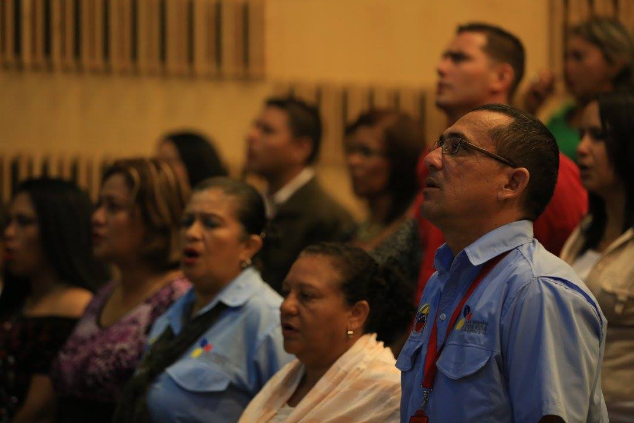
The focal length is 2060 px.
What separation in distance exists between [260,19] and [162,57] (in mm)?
731

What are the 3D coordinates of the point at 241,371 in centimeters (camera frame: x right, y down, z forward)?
(-24, 51, 659)

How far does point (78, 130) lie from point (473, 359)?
9.99 m

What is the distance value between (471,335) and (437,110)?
1018cm

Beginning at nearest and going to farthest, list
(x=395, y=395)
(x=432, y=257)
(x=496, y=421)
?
(x=496, y=421), (x=395, y=395), (x=432, y=257)

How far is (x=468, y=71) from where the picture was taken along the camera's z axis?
24.5 feet

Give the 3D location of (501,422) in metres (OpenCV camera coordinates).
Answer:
(0.37, 0.43, 4.18)

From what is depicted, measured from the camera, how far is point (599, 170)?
21.5ft

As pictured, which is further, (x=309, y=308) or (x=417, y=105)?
(x=417, y=105)

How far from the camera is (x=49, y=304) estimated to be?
28.6 ft

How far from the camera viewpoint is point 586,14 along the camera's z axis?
14.3 metres

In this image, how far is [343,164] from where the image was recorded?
14586mm

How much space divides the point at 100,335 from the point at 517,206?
340 cm

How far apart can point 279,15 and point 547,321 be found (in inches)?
412

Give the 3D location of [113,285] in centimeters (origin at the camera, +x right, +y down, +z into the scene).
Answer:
(-83, 30, 838)

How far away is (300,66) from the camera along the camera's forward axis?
1452cm

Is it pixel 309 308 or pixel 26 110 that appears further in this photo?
pixel 26 110

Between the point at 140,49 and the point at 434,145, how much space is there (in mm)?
9361

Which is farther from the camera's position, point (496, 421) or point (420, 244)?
point (420, 244)

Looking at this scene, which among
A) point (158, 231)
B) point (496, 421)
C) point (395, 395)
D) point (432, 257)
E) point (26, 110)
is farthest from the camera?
point (26, 110)

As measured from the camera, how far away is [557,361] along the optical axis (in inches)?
163

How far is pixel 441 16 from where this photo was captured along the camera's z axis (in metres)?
14.7

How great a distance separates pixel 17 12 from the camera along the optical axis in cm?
1386
